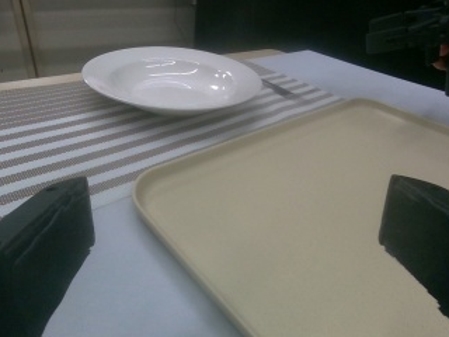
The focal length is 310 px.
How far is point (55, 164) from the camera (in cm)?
25.5
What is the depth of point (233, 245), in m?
0.200
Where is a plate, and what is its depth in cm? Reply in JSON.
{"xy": [169, 80], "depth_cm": 42.1}
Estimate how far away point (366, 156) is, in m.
0.313
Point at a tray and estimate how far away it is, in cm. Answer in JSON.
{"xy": [261, 208], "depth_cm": 23.2}
